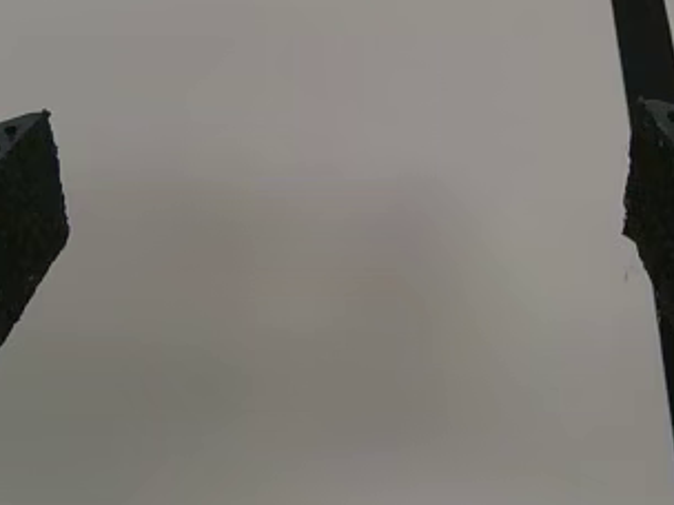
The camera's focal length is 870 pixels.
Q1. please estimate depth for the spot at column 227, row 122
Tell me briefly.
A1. Looks like 36.1 centimeters.

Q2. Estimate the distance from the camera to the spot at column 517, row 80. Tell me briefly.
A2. Maybe 36.3 centimeters.

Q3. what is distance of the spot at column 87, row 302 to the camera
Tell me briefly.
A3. Estimated at 32.1 centimeters.

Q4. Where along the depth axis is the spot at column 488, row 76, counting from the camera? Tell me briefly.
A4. Its depth is about 36.6 centimeters.

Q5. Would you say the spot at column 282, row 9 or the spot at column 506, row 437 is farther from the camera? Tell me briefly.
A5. That's the spot at column 282, row 9.

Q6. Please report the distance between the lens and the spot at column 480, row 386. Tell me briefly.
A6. I'd say 29.5 centimeters.

